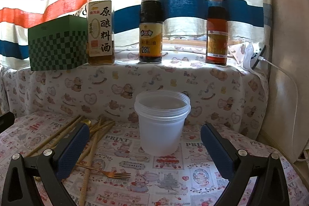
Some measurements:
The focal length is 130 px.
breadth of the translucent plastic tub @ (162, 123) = 75 millimeters.
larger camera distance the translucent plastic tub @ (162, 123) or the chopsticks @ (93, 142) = The chopsticks.
